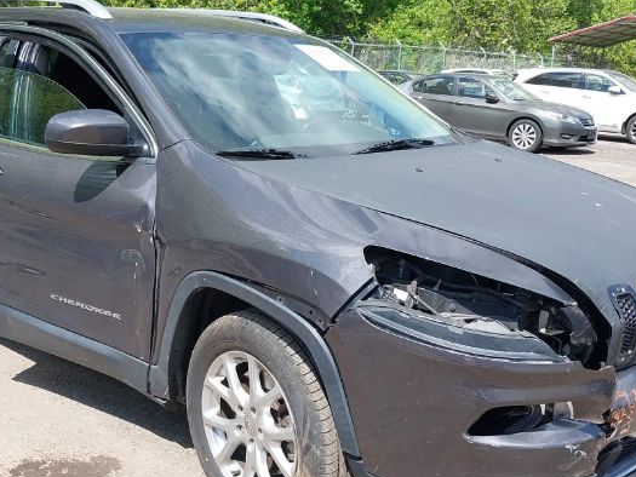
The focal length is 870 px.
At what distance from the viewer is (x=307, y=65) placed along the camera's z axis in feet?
13.6

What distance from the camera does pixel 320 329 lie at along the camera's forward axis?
9.08ft

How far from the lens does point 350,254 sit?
275cm

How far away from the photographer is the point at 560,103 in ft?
62.3

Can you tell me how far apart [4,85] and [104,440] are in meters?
1.74

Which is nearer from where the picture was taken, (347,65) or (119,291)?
(119,291)

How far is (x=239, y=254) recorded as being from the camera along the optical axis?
2994 millimetres

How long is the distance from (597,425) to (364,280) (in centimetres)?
83

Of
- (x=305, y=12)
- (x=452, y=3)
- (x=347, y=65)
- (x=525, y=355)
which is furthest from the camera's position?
(x=452, y=3)

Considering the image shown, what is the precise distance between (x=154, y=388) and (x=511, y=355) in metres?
1.52

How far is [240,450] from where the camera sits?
10.8ft

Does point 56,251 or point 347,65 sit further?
point 347,65

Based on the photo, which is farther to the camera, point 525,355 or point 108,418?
point 108,418

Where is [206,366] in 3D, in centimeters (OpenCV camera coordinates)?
(-41, 47, 321)

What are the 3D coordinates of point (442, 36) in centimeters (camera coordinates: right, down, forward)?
(487, -789, 3456)

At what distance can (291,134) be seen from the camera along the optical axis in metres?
3.58

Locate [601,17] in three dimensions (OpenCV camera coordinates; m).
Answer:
(13.20, -10.29, 41.42)

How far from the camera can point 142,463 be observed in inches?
145

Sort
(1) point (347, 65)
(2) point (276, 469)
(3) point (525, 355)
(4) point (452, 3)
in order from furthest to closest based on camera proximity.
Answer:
(4) point (452, 3)
(1) point (347, 65)
(2) point (276, 469)
(3) point (525, 355)

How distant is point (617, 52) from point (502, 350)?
35.8m

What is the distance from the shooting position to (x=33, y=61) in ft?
13.2

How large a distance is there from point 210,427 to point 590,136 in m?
15.2

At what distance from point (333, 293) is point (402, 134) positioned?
1.49 meters
